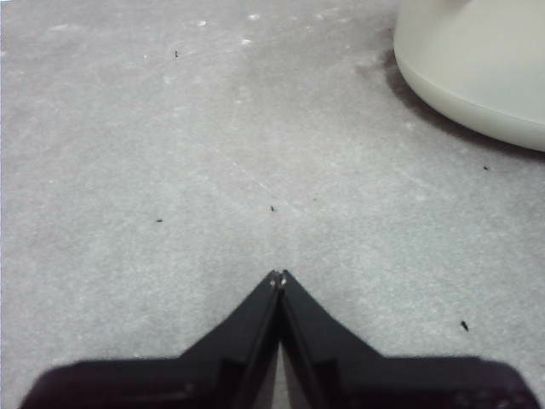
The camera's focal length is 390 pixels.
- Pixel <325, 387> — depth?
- ~65 mm
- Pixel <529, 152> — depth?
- ~268 mm
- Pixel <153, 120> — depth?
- ~323 mm
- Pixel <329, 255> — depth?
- ~218 mm
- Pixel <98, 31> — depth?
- ~468 mm
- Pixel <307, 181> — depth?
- ~262 mm
